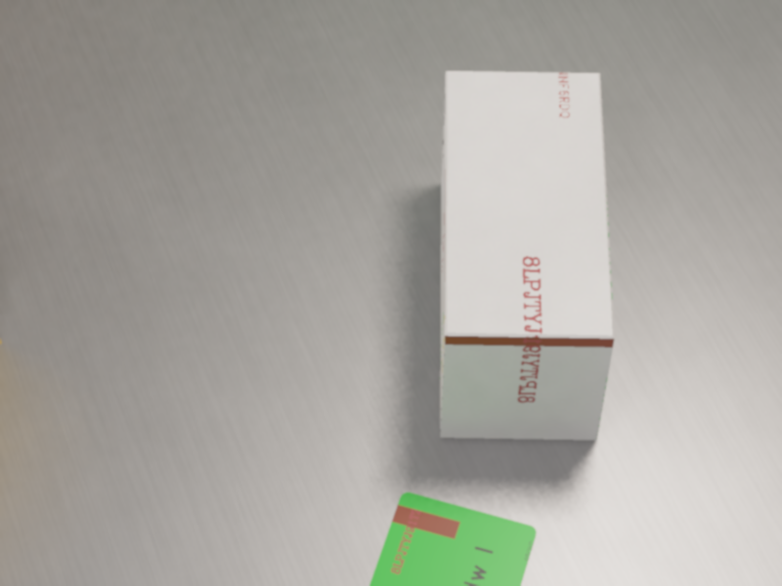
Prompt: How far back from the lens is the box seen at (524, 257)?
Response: 29.4 inches.

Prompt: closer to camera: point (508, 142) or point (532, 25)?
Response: Point (508, 142).

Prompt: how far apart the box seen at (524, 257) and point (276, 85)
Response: 7.6 inches.

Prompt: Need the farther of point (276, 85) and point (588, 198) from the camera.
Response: Point (276, 85).

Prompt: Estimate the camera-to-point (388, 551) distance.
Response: 29.9 inches.

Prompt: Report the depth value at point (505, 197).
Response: 30.1 inches.

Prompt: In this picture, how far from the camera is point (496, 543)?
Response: 30.0 inches.

